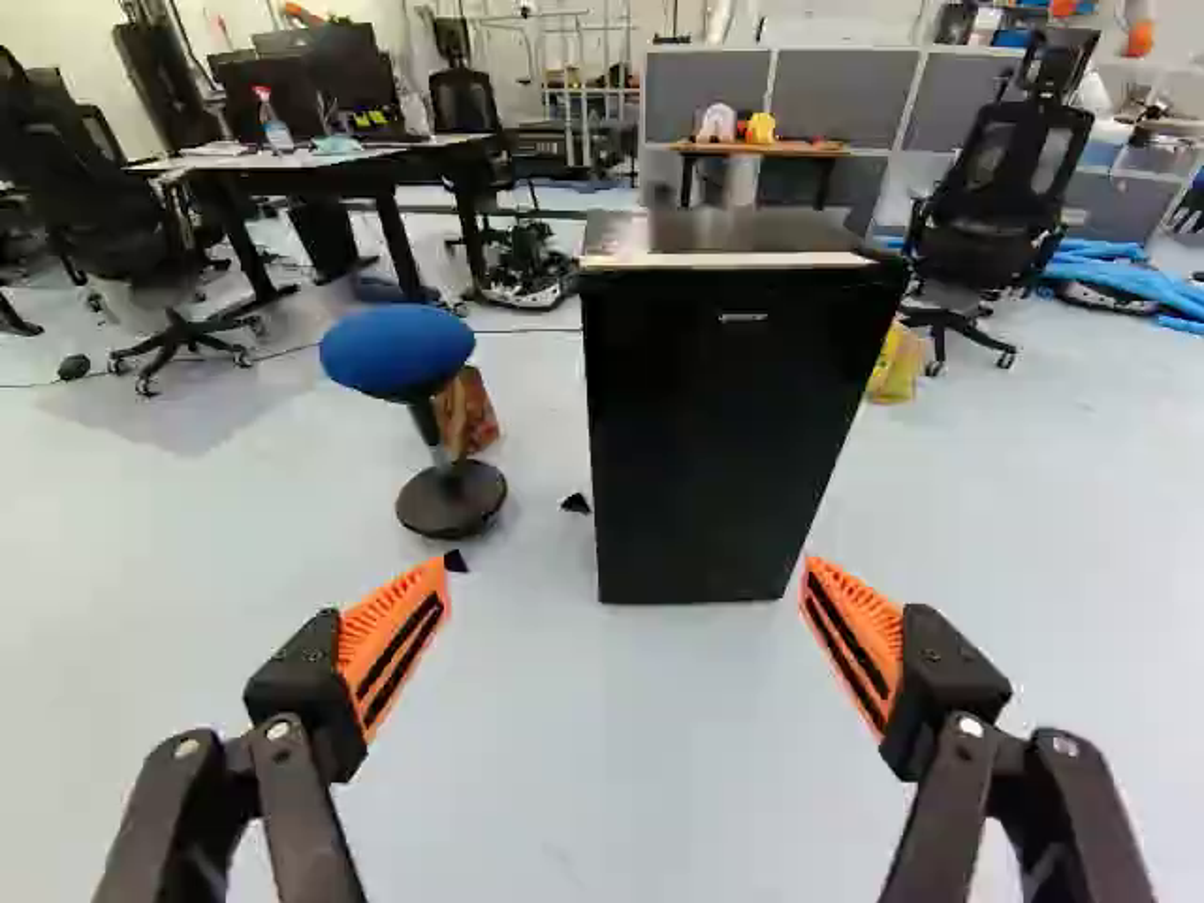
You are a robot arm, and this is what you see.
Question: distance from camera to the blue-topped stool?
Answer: I'd say 36.4 inches.

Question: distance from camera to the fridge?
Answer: I'd say 30.3 inches.

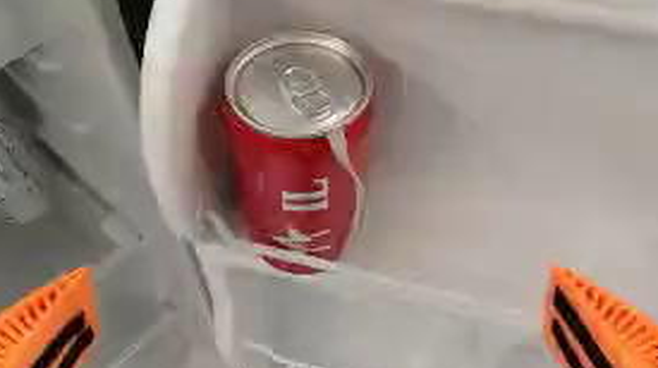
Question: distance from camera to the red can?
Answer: I'd say 8.0 inches.

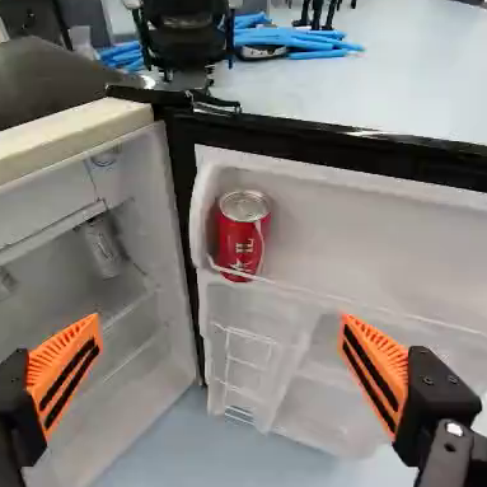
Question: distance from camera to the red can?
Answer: I'd say 12.2 inches.

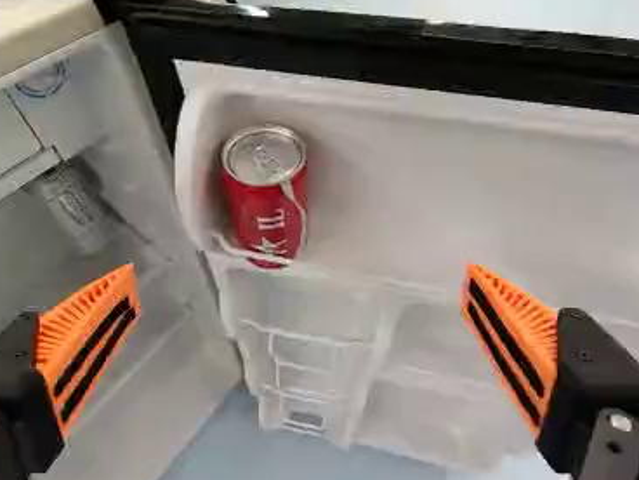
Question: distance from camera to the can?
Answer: I'd say 10.0 inches.

